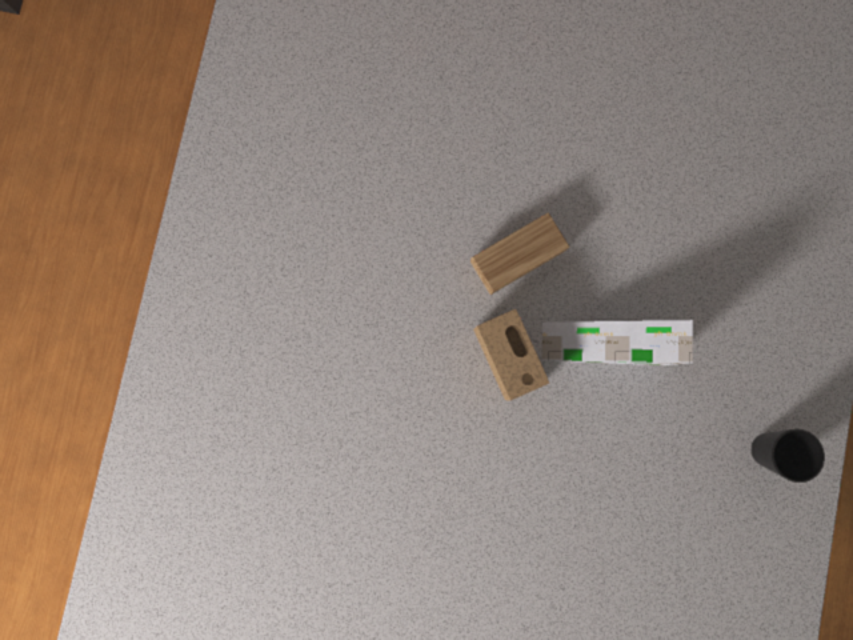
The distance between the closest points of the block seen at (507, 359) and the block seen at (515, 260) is 36 millimetres.
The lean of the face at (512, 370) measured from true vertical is 90 degrees.
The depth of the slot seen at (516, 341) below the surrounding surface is 26 millimetres.
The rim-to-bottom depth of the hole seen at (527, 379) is 7 millimetres.
